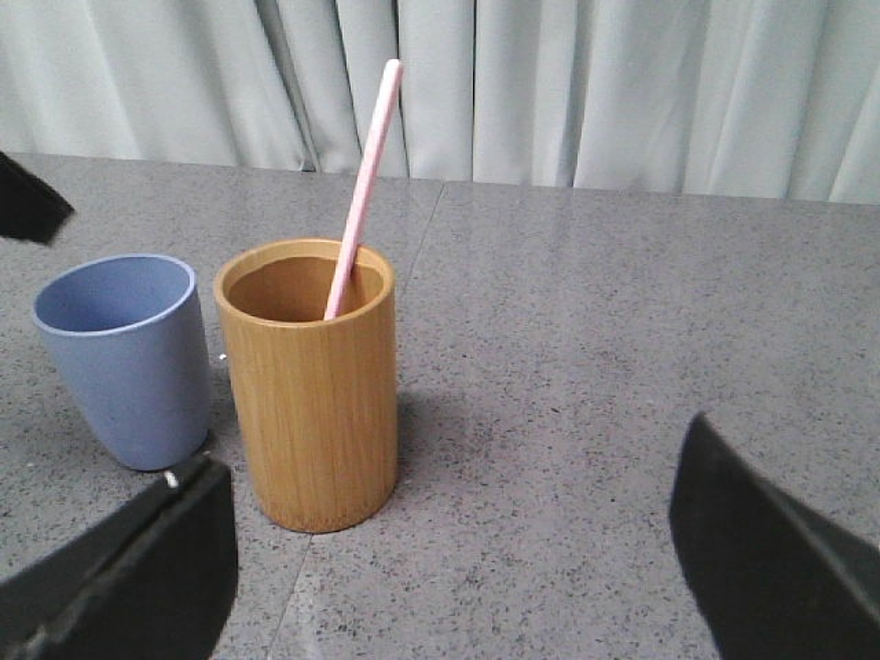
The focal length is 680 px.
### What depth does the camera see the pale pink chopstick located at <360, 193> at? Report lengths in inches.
about 12.8 in

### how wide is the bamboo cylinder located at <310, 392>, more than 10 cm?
no

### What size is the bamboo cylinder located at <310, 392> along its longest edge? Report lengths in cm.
about 14.9 cm

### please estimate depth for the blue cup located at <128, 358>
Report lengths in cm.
about 33.1 cm

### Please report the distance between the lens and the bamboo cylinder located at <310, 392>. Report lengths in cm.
about 30.1 cm

